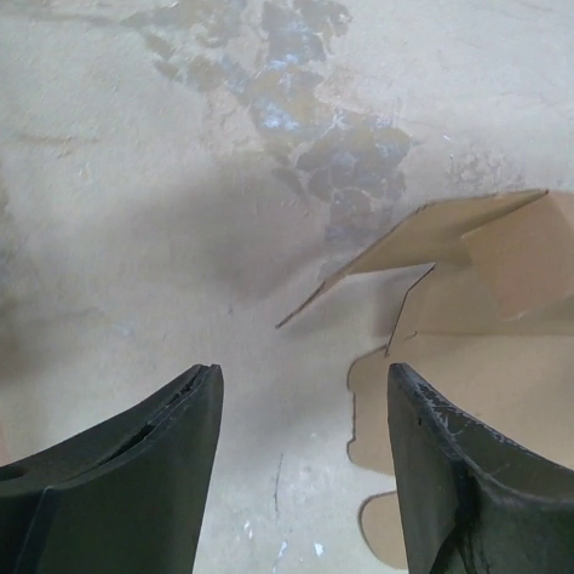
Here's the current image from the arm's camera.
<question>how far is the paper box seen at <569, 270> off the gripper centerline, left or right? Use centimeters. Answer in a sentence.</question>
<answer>Measured left/right from the fingertips, the paper box seen at <569, 270> sits 9.4cm to the right.</answer>
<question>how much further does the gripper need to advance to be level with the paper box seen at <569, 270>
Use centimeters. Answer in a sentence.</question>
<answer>The remaining forward travel before the fingers are even with the paper box seen at <569, 270> is 4.9cm.</answer>
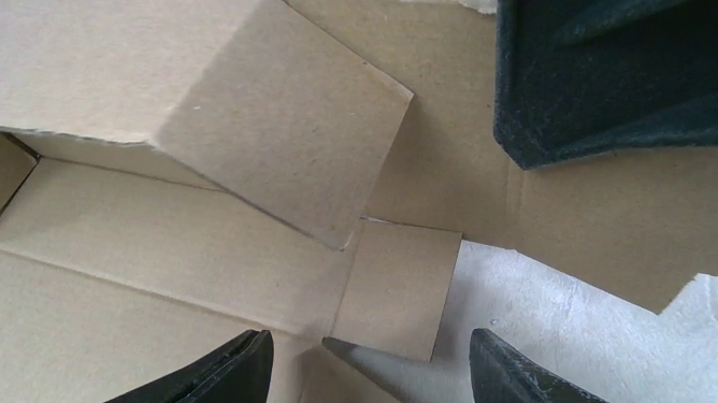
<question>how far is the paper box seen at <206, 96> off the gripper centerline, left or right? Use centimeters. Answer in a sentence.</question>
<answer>Measured left/right from the fingertips, the paper box seen at <206, 96> sits 2.7cm to the left.</answer>
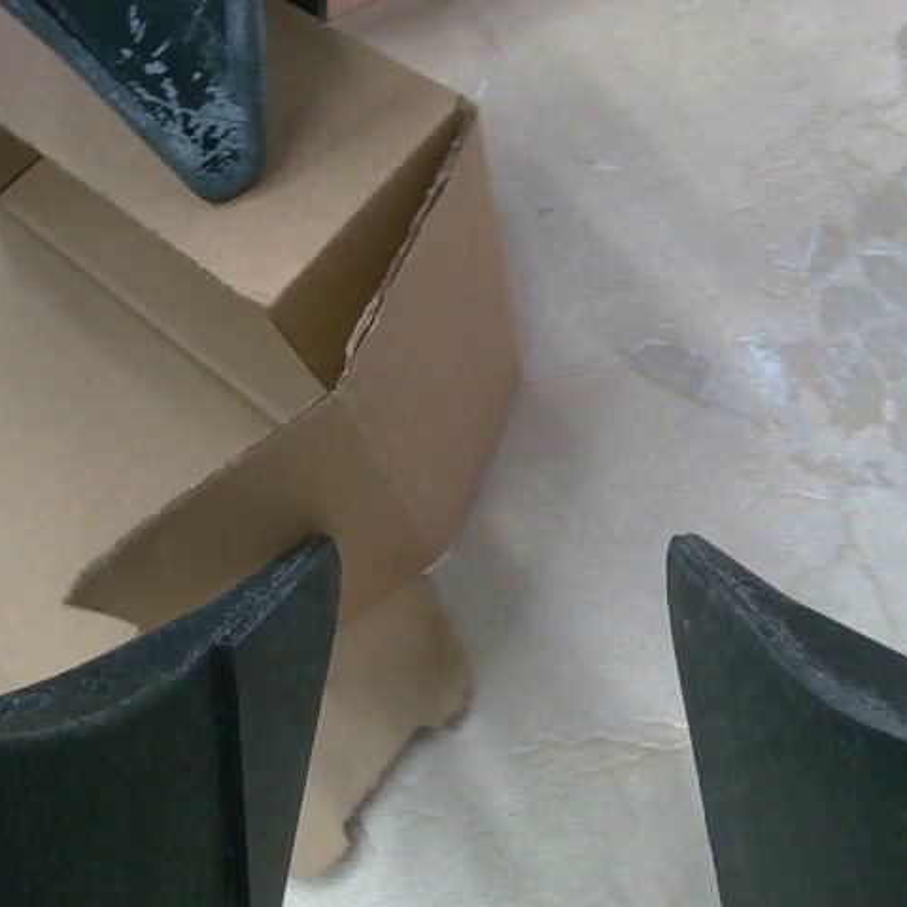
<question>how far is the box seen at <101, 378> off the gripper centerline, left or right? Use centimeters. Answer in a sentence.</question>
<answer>Measured left/right from the fingertips, the box seen at <101, 378> sits 11.3cm to the left.</answer>
